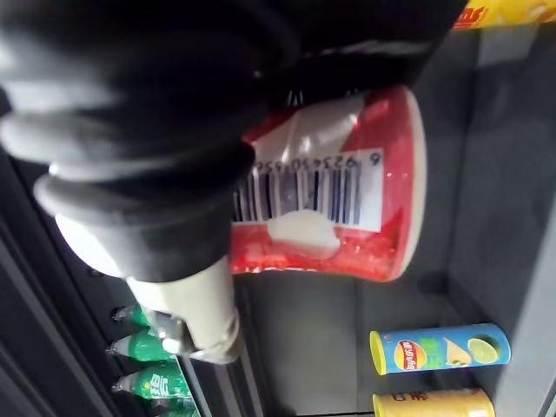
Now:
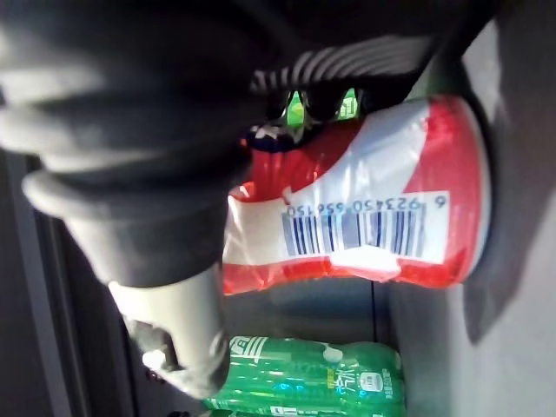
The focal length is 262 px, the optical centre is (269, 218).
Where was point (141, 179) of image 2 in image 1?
on the gripper
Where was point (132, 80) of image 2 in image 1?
on the gripper
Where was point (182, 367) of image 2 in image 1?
on the gripper
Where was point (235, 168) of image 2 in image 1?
on the gripper
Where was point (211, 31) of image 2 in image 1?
on the gripper
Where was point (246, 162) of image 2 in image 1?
on the gripper
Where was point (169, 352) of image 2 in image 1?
on the gripper
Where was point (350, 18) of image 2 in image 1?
on the gripper
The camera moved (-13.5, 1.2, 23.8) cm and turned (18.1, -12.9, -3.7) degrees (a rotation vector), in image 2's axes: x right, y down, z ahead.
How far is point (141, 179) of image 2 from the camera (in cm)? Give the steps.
Same point in image 1: it moves with the camera, so can't triangulate
Depth ≈ 5.1 cm
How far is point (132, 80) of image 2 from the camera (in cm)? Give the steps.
Same point in image 1: it moves with the camera, so can't triangulate
Depth ≈ 4.1 cm
